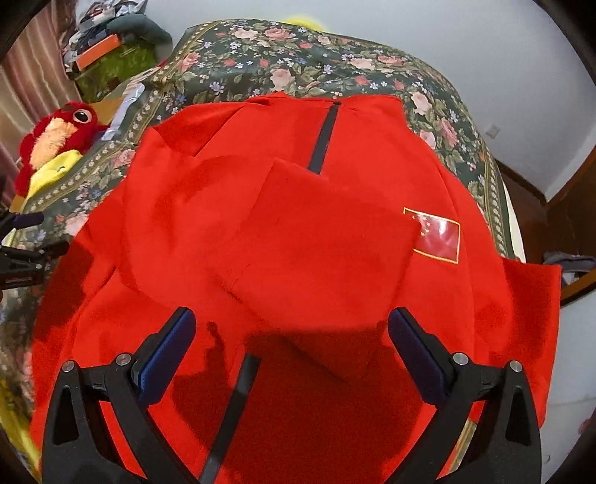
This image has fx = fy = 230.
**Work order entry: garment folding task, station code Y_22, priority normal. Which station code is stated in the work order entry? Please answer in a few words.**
Station code Y_22

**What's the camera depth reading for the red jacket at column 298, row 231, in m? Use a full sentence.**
Seen from the camera, the red jacket at column 298, row 231 lies at a depth of 0.165 m.

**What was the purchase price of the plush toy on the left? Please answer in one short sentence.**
The price of the plush toy cannot be determined from the photo.

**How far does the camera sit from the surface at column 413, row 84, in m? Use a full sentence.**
The camera sees the surface at column 413, row 84 at a depth of 0.275 m.

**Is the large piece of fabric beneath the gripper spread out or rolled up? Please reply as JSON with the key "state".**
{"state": "spread out"}

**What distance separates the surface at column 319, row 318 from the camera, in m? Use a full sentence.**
The camera is separated from the surface at column 319, row 318 by 0.144 m.

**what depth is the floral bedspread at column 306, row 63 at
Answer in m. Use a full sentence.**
From the viewpoint of this photo, the floral bedspread at column 306, row 63 is 0.340 m away.

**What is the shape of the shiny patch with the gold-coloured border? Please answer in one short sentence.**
The patch is roughly rectangular.

